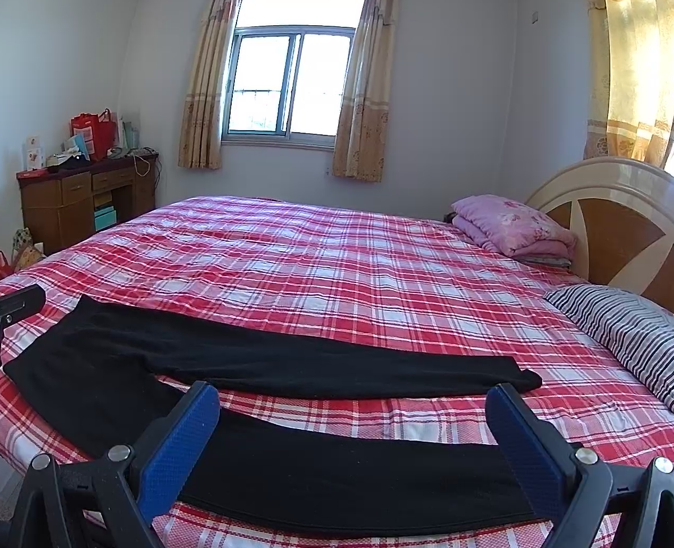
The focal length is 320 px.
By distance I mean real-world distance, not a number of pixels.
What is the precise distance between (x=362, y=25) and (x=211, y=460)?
261.8 cm

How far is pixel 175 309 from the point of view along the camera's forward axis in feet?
1.898

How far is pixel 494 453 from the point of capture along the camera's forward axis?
301 mm

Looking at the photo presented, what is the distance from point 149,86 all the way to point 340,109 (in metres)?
1.807

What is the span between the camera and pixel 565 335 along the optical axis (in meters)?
0.628

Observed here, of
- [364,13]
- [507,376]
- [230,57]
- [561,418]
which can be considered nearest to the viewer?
[561,418]

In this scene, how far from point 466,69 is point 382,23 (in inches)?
28.85

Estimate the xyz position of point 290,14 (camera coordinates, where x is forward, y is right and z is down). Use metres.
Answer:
(2.023, -0.405, -2.149)

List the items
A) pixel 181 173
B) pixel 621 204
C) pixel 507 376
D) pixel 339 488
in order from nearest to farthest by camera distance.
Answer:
pixel 339 488 → pixel 507 376 → pixel 621 204 → pixel 181 173

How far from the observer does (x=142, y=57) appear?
2.119 m

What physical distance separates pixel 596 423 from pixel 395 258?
0.760 meters

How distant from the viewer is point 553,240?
1.129m

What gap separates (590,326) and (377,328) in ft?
1.907

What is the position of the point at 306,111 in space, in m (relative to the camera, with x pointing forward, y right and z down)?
(2.345, -0.250, -1.294)

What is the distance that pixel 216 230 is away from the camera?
108.9 centimetres

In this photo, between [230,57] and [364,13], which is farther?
[230,57]

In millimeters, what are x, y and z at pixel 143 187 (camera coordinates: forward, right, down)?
(2309, -1629, -738)

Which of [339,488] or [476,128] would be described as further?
[476,128]

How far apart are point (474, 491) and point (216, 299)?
57.4cm

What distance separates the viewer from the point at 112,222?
2062 mm

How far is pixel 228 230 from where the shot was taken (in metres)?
1.088

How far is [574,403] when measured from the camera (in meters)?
0.380

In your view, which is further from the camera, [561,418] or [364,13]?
[364,13]
